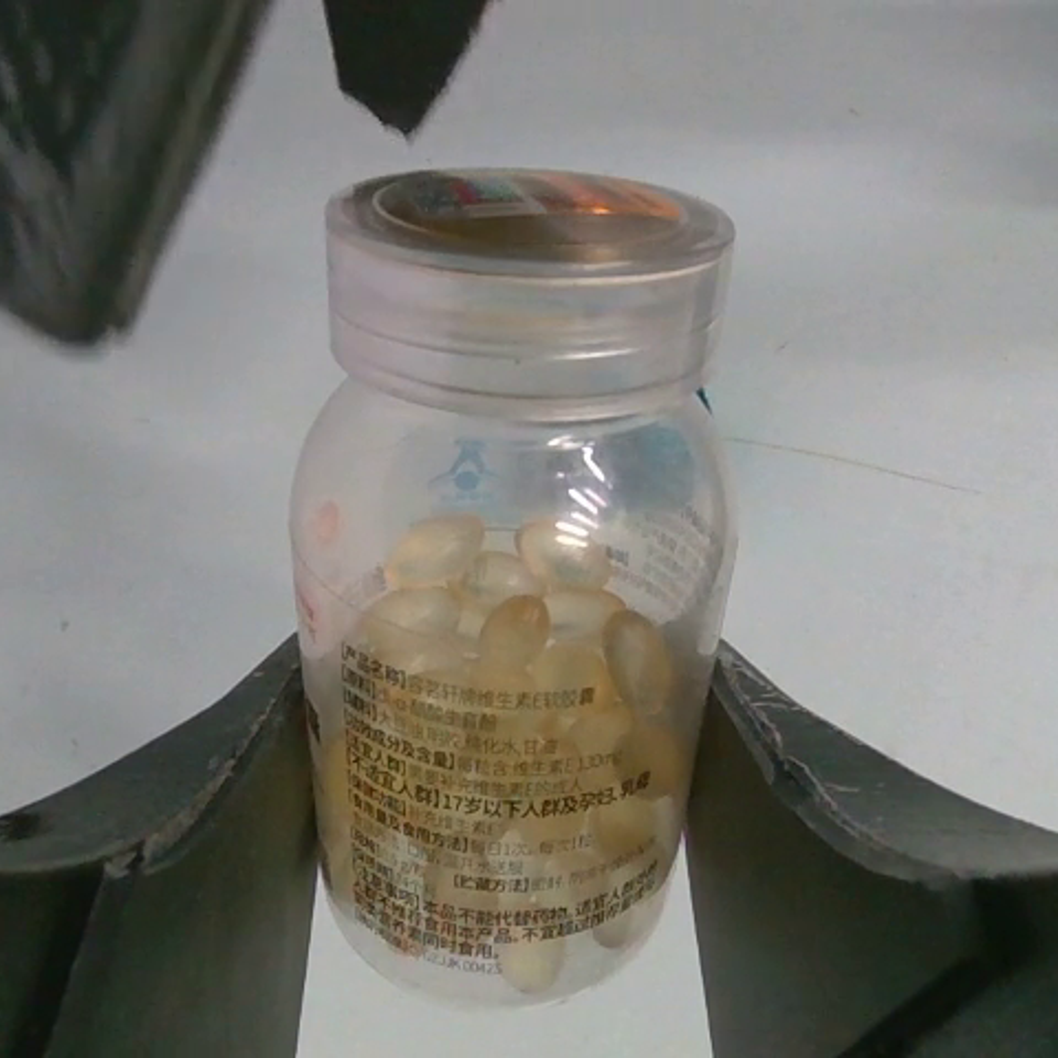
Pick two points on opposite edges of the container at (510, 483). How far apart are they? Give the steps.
Real size ≈ 9.7 cm
Opposite edges: (513, 170), (513, 1003)
Size in the image = 1003 - 170 = 833 px
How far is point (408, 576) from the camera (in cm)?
9.2
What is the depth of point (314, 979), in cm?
34.1
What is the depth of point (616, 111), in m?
0.431
